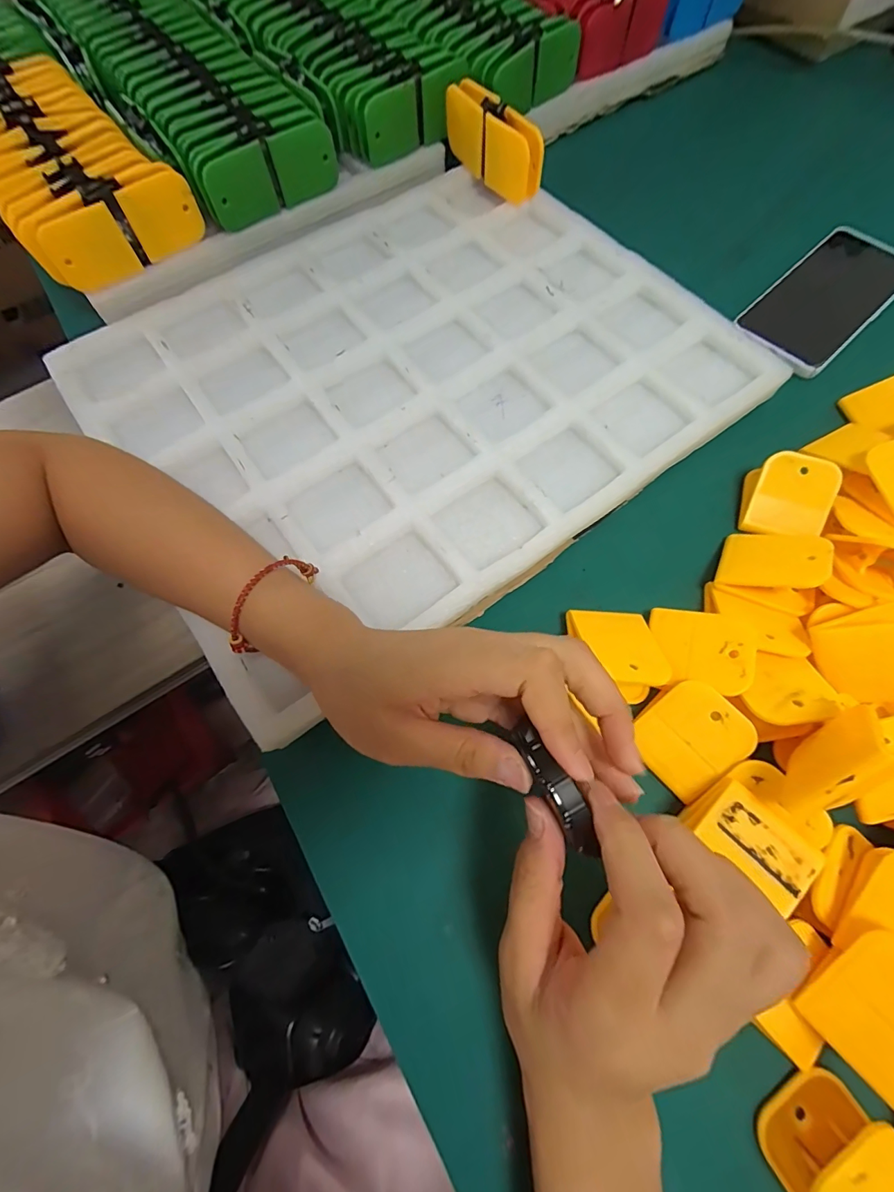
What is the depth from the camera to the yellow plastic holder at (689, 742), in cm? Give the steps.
Edges: (654, 699), (727, 772)
Physical span across the view ≈ 5.6 cm
Apparent span = √((727 - 654)² + (772 - 699)²) = 103 px
Focal length ≈ 450 px
Depth = focal length × physical span / apparent span = 450 × 5.6 / 103 = 24.5 cm
